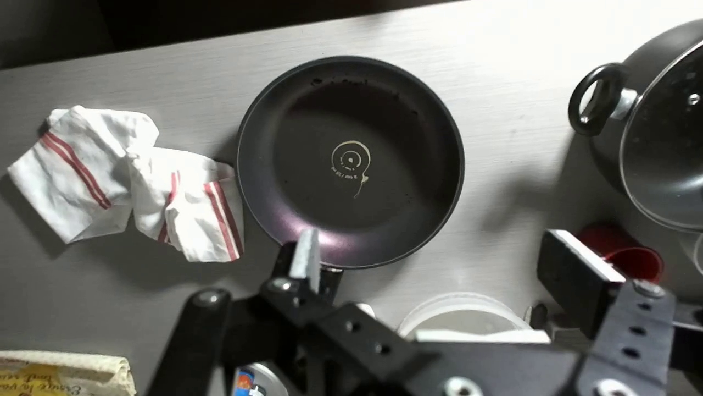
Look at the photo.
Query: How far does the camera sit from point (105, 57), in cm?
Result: 55.3 centimetres
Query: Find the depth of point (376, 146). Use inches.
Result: 22.5 inches
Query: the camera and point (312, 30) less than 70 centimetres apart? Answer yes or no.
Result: Yes
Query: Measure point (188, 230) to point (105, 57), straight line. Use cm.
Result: 26.2 centimetres
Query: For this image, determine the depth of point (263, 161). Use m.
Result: 0.586 metres
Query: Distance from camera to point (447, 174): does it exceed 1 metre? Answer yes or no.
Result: No
